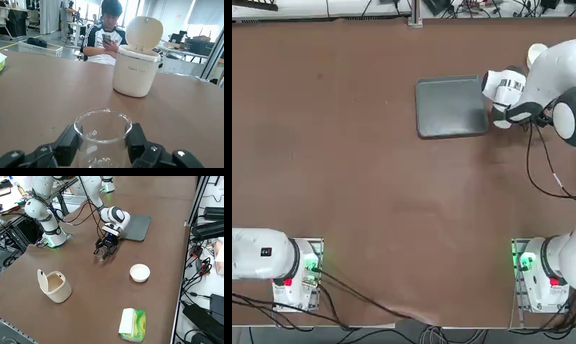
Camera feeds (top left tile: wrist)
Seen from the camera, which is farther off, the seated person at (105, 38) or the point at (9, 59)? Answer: the seated person at (105, 38)
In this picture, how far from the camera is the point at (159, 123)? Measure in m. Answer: 0.326 meters
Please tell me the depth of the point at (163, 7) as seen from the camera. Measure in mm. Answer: 5511 millimeters
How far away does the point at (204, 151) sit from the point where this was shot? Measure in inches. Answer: 10.6 inches
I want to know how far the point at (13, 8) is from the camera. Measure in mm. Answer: 4226 millimeters
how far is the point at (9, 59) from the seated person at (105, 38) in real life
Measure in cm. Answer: 81.5 centimeters
